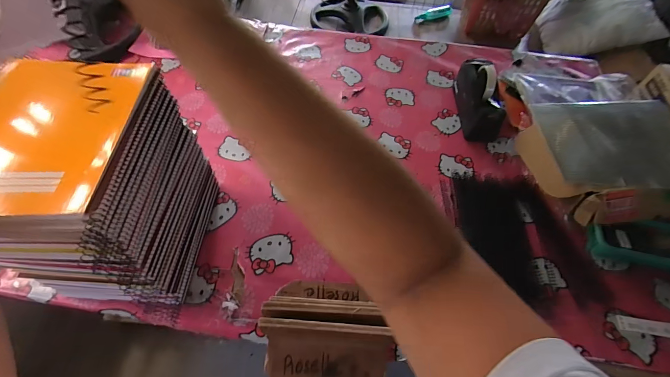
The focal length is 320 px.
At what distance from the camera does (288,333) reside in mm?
516

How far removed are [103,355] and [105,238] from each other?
42.76 inches

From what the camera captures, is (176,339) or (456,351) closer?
(456,351)

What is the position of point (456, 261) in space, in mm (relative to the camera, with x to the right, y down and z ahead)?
(82, 49, 218)

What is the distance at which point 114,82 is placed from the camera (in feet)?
1.621

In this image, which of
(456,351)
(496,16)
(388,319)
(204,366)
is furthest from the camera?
(496,16)

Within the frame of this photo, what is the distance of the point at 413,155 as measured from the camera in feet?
2.463

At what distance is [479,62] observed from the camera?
0.791 m

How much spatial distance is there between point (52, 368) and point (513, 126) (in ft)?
5.125

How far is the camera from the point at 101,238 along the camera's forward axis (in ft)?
1.152

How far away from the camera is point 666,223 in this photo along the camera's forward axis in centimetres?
61.2

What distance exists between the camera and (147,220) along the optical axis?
44.5 centimetres

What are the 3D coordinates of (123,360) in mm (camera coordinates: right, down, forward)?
(-718, 583, 1093)

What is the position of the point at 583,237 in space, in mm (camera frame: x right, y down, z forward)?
(486, 95, 629)

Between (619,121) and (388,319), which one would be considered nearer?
(388,319)

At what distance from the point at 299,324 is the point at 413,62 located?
0.799 metres

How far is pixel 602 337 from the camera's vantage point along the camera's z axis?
1.756 feet

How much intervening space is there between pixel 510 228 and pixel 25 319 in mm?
1401

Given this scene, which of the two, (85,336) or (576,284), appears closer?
(576,284)

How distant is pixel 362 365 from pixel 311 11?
5.434ft

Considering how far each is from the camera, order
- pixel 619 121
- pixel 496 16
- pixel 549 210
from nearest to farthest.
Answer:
pixel 549 210 < pixel 619 121 < pixel 496 16

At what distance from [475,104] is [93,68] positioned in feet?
2.394

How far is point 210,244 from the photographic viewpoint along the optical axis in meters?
0.617
